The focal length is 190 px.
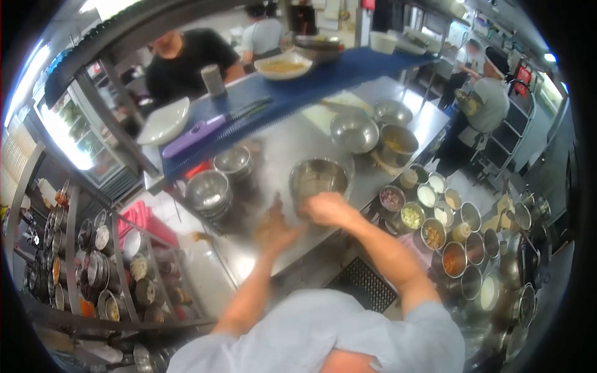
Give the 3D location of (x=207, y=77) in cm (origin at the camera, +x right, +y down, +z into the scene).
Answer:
(-22.2, -30.0, 41.4)

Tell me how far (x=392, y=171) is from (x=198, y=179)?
2.646 ft

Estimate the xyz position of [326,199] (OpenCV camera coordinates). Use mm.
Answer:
(79, 23, 406)

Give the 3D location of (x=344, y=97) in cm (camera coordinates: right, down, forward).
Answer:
(33.1, -54.8, 102.2)

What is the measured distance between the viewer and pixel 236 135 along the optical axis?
41.2 centimetres

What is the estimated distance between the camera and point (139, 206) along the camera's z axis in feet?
3.52

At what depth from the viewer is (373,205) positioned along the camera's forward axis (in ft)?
2.52

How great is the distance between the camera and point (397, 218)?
2.365 feet

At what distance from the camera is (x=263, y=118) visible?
1.399 ft

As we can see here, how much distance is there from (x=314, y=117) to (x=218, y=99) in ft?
1.65

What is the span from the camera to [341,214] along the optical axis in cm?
38.1

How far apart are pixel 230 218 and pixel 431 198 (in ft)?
2.95

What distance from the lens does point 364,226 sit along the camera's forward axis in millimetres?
366

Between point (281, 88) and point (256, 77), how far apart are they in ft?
0.40

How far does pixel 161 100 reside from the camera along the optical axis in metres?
0.66

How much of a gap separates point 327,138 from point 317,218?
551 millimetres

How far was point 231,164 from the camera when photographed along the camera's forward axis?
776 mm
